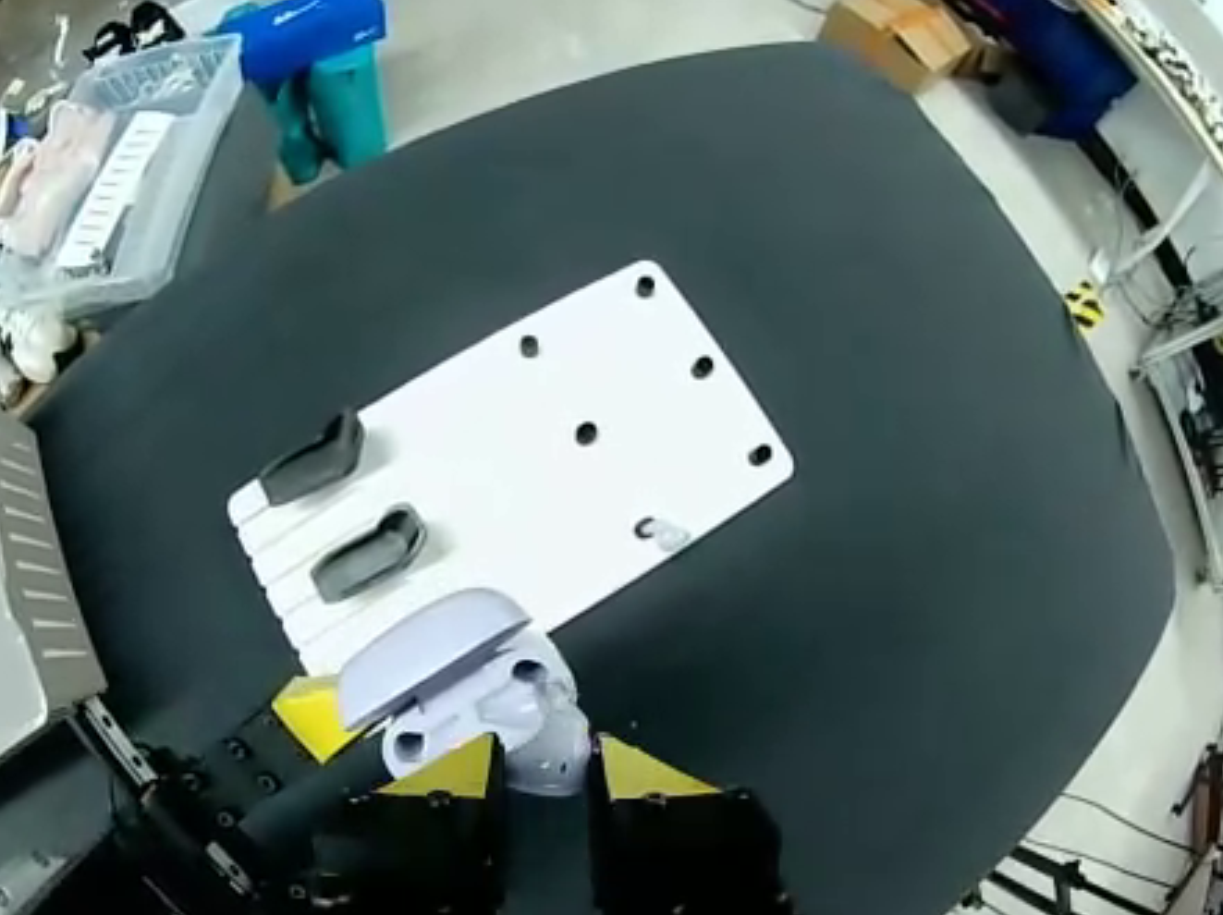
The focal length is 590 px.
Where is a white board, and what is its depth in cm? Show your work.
Position in the image: (528, 458)
Opposite edges: (432, 369), (578, 611)
Apparent span = sqrt((578 - 432)^2 + (611 - 369)^2) = 283 px
True span ≈ 15.8 cm
Depth = focal length * true span / apparent span = 590 * 15.8 / 283 = 32.9 cm
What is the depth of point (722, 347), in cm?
33.7
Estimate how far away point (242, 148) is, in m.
0.533
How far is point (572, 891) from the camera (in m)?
0.295
